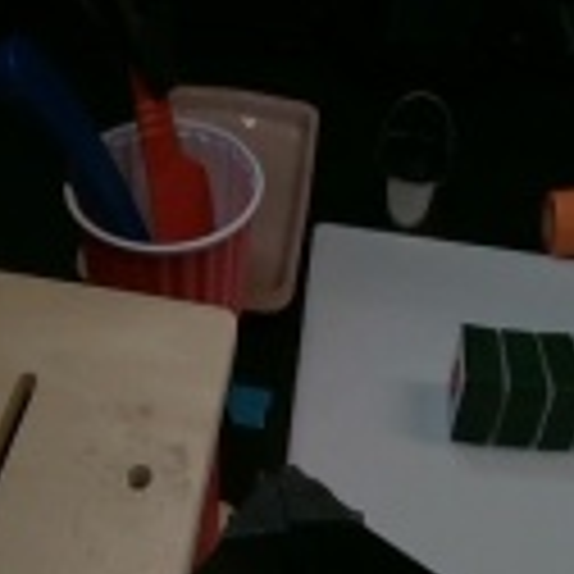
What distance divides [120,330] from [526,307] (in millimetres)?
311

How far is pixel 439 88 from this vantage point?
2.359 feet

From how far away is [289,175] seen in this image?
1.941 ft

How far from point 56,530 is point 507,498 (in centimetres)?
25.6

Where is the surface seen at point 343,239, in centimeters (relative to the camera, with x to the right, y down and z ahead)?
(4.2, -2.6, 53.3)

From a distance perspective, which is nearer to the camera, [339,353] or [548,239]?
[339,353]

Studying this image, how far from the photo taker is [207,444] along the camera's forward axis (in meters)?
0.255

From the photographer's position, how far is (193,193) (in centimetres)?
40.0

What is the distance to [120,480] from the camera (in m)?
0.242

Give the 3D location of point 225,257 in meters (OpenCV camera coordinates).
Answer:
(-0.030, -0.010, 0.346)

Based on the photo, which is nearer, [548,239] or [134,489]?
[134,489]

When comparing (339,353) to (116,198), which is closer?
(116,198)

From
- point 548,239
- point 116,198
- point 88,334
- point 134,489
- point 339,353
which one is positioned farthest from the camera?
point 548,239

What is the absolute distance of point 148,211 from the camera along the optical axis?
0.413 m

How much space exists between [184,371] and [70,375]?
4.5 cm

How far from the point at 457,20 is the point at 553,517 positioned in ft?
1.524

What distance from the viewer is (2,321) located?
0.289m

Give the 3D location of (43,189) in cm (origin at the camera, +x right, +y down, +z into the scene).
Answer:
(-19.5, -5.8, 56.6)

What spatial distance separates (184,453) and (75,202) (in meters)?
0.148

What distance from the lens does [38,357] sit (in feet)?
0.910

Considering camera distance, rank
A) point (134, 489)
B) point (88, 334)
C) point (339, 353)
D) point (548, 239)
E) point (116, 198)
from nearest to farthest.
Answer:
1. point (134, 489)
2. point (88, 334)
3. point (116, 198)
4. point (339, 353)
5. point (548, 239)

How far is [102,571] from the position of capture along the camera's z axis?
220 millimetres

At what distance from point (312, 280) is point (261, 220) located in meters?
0.067
